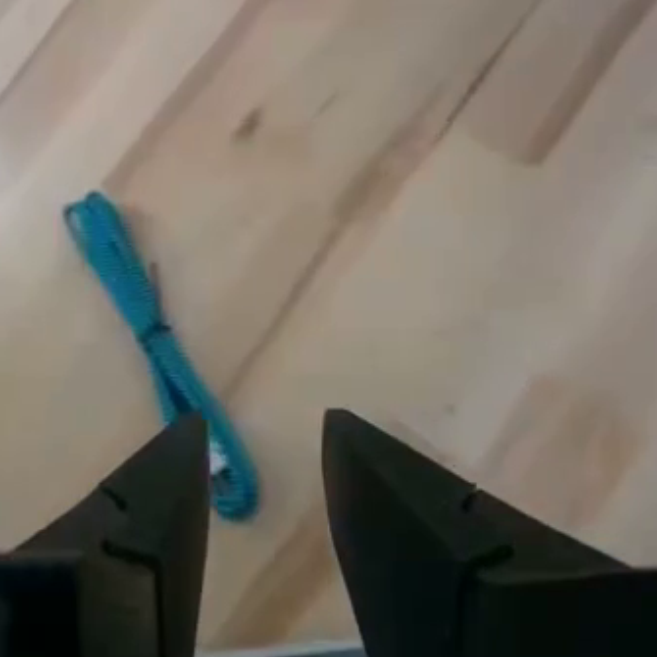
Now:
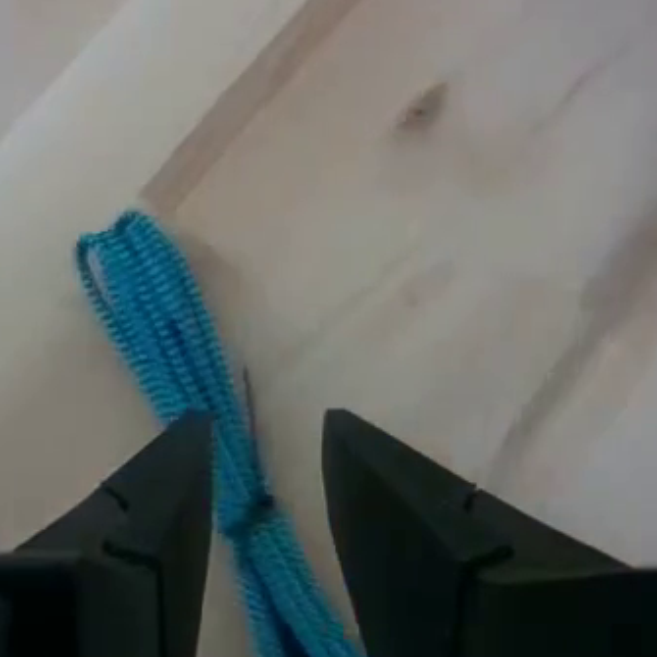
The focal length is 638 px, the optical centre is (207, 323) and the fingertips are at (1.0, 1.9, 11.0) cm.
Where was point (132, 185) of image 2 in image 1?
[95, 178]
